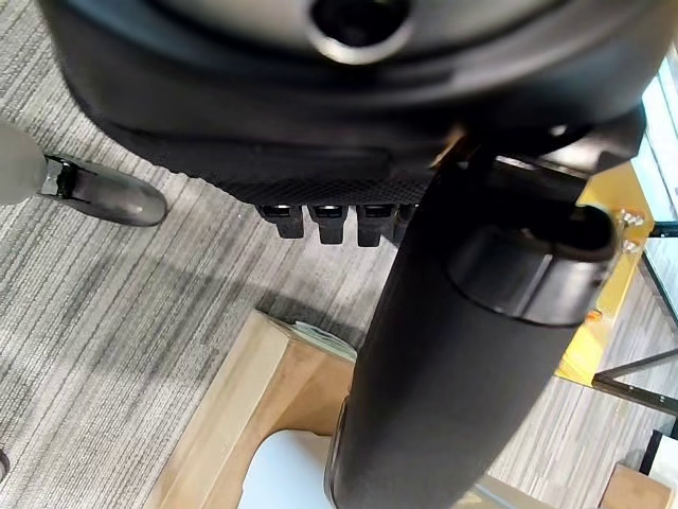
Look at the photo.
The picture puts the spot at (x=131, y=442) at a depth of 51.9 centimeters.
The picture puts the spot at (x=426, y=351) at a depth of 7.1 centimeters.
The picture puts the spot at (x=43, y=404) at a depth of 46.5 centimeters.
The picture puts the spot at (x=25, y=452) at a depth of 46.0 centimeters.
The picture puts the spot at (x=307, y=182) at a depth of 8.5 centimeters.
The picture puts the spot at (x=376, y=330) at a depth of 8.4 centimeters.
